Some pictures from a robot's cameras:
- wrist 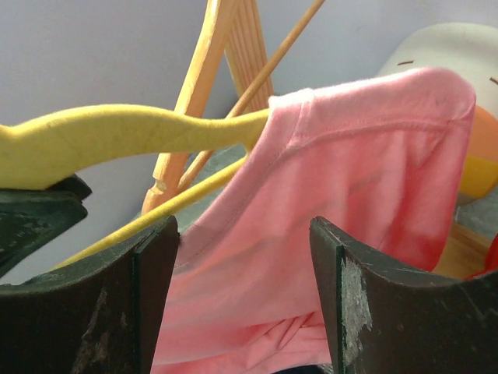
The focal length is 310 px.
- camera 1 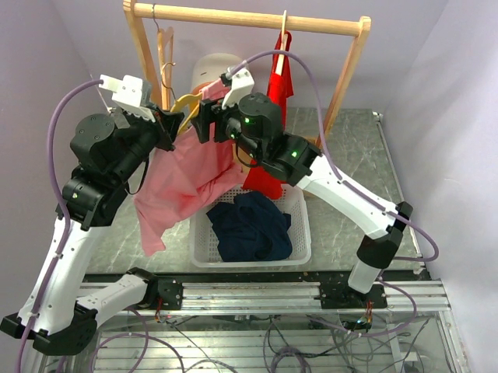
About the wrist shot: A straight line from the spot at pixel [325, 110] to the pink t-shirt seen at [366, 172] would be 6.2 centimetres long.
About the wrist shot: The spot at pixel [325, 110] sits 14.1 centimetres from the camera.
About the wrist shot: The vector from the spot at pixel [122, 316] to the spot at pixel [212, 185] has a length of 7.4 centimetres.
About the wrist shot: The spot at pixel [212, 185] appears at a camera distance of 14.6 centimetres.
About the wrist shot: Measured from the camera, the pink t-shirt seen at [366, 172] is 18.5 centimetres away.
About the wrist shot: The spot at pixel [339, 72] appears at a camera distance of 65.0 centimetres.
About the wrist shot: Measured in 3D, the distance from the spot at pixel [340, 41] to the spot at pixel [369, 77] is 9.3 centimetres.
